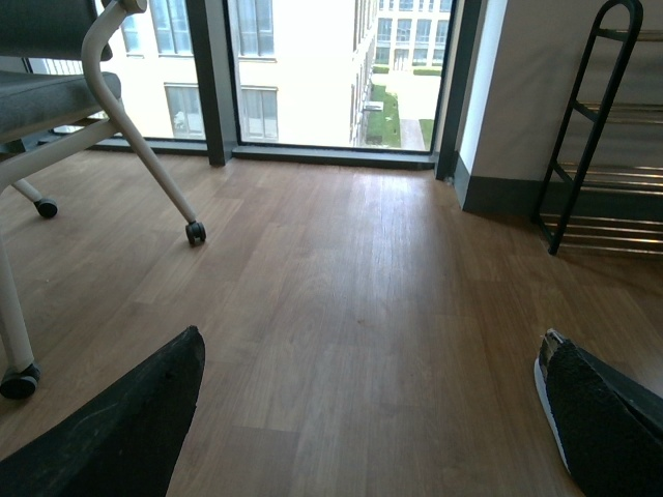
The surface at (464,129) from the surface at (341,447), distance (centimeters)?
108.0
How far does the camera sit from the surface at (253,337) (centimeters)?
77.8
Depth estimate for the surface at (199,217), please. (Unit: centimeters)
119.5
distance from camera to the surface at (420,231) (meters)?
1.118
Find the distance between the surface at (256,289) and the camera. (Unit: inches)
35.5
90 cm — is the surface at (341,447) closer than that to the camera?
Yes
